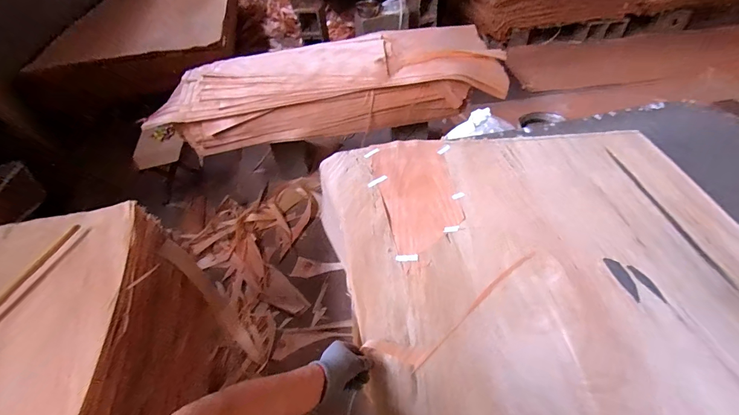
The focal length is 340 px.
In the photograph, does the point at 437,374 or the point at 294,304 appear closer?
the point at 437,374

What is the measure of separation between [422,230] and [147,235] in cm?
74.6

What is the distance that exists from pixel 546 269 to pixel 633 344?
18.3 centimetres

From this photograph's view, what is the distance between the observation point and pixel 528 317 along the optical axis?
634 millimetres

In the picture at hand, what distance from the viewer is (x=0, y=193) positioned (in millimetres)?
1686

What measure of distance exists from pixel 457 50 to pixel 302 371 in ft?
5.726

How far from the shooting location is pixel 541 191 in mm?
854

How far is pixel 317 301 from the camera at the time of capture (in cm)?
152.9

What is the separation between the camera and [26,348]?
0.685 metres

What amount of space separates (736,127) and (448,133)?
853mm

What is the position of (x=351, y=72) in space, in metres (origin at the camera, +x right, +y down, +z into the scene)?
(-0.084, -0.641, 1.603)

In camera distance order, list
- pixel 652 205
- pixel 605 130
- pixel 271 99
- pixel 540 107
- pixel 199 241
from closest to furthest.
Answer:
pixel 652 205 < pixel 605 130 < pixel 271 99 < pixel 199 241 < pixel 540 107

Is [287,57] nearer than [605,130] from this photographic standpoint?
No

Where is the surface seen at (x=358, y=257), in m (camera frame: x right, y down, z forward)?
(-0.024, 0.112, 0.756)

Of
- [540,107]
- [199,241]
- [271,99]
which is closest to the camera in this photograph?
[271,99]

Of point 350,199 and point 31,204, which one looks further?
point 31,204

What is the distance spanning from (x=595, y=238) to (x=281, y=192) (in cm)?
159.0

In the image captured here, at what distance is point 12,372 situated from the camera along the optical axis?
2.131ft

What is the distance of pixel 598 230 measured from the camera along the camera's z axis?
0.768 meters

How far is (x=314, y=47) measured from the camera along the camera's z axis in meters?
1.751

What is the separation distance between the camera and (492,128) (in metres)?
1.107

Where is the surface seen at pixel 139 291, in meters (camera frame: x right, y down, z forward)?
(-0.565, 0.207, 0.835)

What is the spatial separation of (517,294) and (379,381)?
1.030 feet
